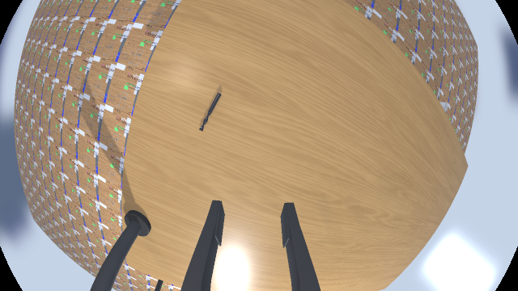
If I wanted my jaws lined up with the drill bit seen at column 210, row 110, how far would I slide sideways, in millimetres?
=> 93 mm to the left
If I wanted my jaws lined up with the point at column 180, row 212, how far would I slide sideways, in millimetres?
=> 201 mm to the left
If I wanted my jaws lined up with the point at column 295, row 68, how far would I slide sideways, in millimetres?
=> 81 mm to the right
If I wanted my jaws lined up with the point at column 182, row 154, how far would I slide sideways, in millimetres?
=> 167 mm to the left
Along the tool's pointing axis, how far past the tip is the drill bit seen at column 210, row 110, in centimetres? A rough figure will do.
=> about 24 cm
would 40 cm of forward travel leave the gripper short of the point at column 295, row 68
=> no
